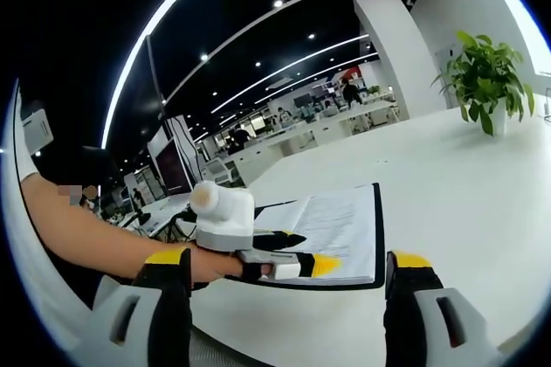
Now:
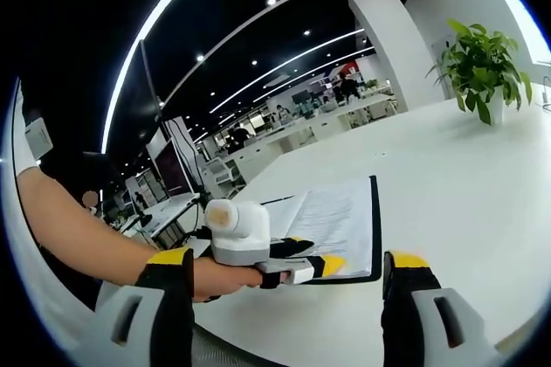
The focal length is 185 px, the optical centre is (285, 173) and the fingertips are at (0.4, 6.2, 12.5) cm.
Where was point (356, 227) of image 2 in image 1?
[359, 233]
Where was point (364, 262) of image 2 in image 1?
[367, 268]
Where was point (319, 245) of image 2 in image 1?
[321, 249]
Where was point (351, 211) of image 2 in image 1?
[354, 217]
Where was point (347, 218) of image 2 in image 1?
[350, 223]
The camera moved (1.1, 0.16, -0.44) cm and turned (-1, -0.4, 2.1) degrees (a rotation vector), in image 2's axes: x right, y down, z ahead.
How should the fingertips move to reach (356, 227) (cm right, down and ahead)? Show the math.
Match in image 1: (359, 233)
Lens distortion: small
Corrected for the turn = (359, 233) rotated by (1, 0.4, -2.1) degrees = (362, 227)
Disparity in x = 362 - 356 = 6 px, too small to triangulate
Depth ≈ 30.5 cm
Right of the camera ≈ 12.9 cm
Down from the camera ≈ 9.8 cm
From the fingertips = (right, down, depth) - fingertips = (12.9, 9.8, 30.5) - (0.4, 6.2, 12.5) = (12.5, 3.6, 18.0) cm
If I closed now, would that point be between the fingertips? no
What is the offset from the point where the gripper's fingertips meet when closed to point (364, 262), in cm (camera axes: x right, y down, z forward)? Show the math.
Match in image 1: (367, 268)
Lens distortion: too large to triangulate
Depth ≈ 22.6 cm
Right of the camera ≈ 11.4 cm
Down from the camera ≈ 12.9 cm
From the fingertips = (right, down, depth) - fingertips = (11.4, 12.9, 22.6) - (0.4, 6.2, 12.5) = (11.0, 6.7, 10.1) cm
If I closed now, would that point be between the fingertips? no
